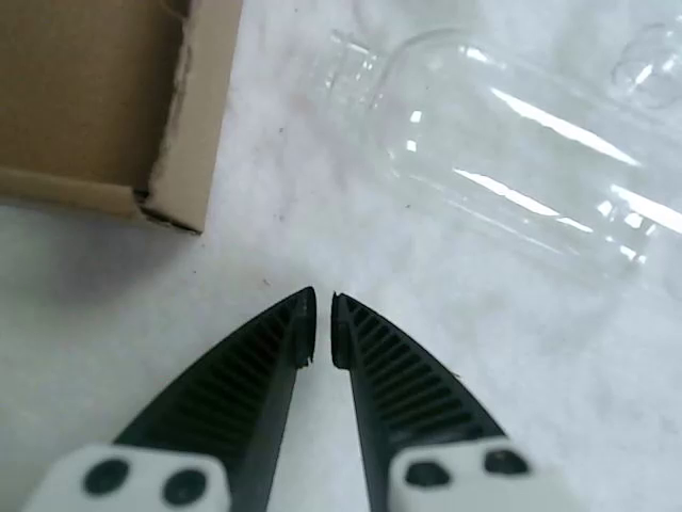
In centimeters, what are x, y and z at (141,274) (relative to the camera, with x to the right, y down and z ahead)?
(-7.1, 0.6, 16.3)

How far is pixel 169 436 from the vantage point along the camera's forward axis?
8.4 centimetres

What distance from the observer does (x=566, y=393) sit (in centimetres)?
17.1

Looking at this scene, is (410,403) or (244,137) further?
(244,137)

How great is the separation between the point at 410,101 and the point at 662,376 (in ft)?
0.438

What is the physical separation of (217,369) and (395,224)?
0.087 meters

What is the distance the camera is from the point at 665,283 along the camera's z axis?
173mm

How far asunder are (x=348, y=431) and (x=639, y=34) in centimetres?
17.7

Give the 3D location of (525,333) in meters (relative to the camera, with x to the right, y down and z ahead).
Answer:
(0.062, 0.027, 0.171)

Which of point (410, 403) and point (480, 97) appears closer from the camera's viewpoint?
point (410, 403)

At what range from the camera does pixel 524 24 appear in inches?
6.80

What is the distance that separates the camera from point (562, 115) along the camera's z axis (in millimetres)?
173

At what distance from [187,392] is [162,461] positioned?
2.4 centimetres

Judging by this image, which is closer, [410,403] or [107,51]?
[410,403]

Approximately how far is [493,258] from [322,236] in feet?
0.202

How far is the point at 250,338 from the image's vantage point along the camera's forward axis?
0.387ft

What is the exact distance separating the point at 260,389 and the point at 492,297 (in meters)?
0.101

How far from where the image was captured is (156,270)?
0.163 metres

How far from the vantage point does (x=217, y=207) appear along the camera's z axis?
16.7 centimetres

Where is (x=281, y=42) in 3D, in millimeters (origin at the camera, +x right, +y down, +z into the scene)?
(-24, -74, 167)

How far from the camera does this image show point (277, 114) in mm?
170
